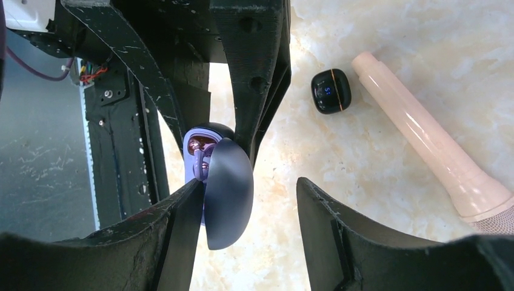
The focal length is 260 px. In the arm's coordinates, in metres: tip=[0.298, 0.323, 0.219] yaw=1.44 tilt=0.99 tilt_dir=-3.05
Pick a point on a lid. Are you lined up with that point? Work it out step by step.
Lid: at (229, 200)
Spot straight below the gripper: (250, 183)
Offset right in the image ≈ -0.003 m
Offset up in the image ≈ -0.007 m
Image right, in the arm's axes = (cos(yaw), sin(yaw)) = (cos(1.44), sin(1.44)) = (0.130, 0.991)
Image up, in the arm's axes = (-sin(yaw), cos(yaw)) = (-0.991, 0.130)
Move = offset right · image right + offset up · image up = -0.003 · (0.130, 0.991) + (-0.007) · (-0.991, 0.130) = (0.007, -0.004) m
New position = tip + move = (0.298, 0.323) + (0.007, -0.004) = (0.305, 0.319) m
Length of the move = √(0.007² + (-0.004)²) = 0.008 m
Lined up (within 0.02 m)? 0.008 < 0.02, so yes
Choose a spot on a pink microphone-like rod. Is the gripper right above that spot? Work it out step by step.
Pink microphone-like rod: at (424, 145)
Spot straight below the gripper: (250, 183)
Offset right in the image ≈ 0.133 m
Offset up in the image ≈ 0.034 m
Image right, in the arm's axes = (cos(yaw), sin(yaw)) = (cos(1.44), sin(1.44)) = (0.130, 0.991)
Image up, in the arm's axes = (-sin(yaw), cos(yaw)) = (-0.991, 0.130)
Move = offset right · image right + offset up · image up = 0.133 · (0.130, 0.991) + 0.034 · (-0.991, 0.130) = (-0.016, 0.136) m
New position = tip + move = (0.298, 0.323) + (-0.016, 0.136) = (0.282, 0.459) m
Length of the move = √((-0.016)² + 0.136²) = 0.137 m
Lined up (within 0.02 m)? 0.137 ≥ 0.02, so no
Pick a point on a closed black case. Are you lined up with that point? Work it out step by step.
Closed black case: at (331, 91)
Spot straight below the gripper: (250, 183)
Offset right in the image ≈ 0.039 m
Offset up in the image ≈ 0.101 m
Image right, in the arm's axes = (cos(yaw), sin(yaw)) = (cos(1.44), sin(1.44)) = (0.130, 0.991)
Image up, in the arm's axes = (-sin(yaw), cos(yaw)) = (-0.991, 0.130)
Move = offset right · image right + offset up · image up = 0.039 · (0.130, 0.991) + 0.101 · (-0.991, 0.130) = (-0.095, 0.052) m
New position = tip + move = (0.298, 0.323) + (-0.095, 0.052) = (0.203, 0.375) m
Length of the move = √((-0.095)² + 0.052²) = 0.108 m
Lined up (within 0.02 m)? 0.108 ≥ 0.02, so no
